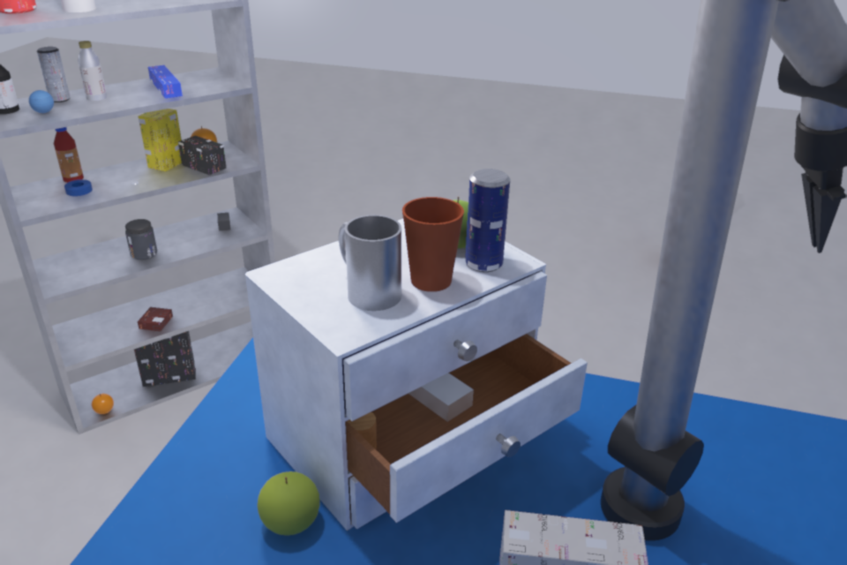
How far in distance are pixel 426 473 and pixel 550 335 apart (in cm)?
190.6

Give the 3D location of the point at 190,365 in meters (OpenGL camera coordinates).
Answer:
(-0.766, -0.271, -2.428)

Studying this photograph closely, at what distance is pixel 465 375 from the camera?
1.129 meters

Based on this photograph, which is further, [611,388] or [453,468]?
[611,388]

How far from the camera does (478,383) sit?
111.3cm

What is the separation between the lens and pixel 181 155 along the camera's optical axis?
7.169 feet

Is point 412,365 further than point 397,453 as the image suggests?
No

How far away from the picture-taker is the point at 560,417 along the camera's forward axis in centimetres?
104.1

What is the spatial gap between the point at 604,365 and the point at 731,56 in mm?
2038

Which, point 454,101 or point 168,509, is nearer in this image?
point 168,509

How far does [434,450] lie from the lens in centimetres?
87.7

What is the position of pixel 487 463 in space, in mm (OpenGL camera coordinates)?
(84, -236, -967)

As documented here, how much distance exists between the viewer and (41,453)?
219.0 centimetres

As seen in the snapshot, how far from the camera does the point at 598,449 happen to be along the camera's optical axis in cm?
114.8

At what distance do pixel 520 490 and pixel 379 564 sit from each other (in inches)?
9.28

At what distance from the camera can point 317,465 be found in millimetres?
1020

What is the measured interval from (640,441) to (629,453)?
0.079 ft
